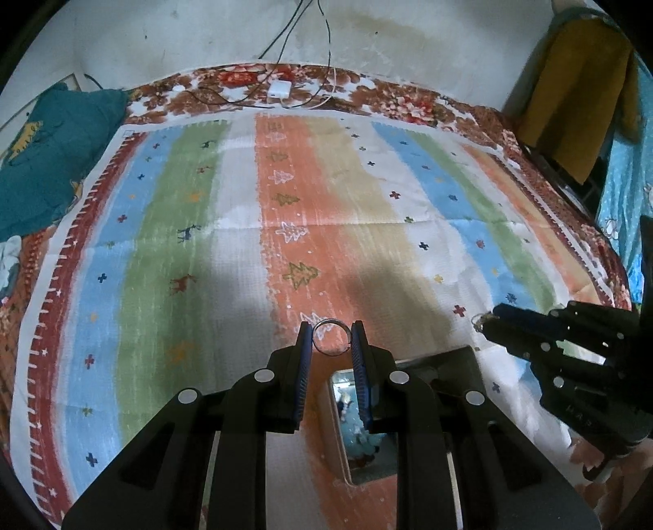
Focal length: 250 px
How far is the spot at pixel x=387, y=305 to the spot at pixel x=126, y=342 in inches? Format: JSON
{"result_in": 12.2}
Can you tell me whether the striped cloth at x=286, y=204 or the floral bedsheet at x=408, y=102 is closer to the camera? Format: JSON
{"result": "striped cloth"}
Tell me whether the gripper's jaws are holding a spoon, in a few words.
No, they aren't.
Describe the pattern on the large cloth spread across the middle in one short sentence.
It has wide multicoloured stripes dotted with small printed motifs.
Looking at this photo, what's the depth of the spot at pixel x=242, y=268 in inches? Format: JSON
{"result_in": 11.2}
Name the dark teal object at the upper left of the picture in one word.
Pillow
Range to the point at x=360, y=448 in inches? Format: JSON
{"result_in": 7.5}
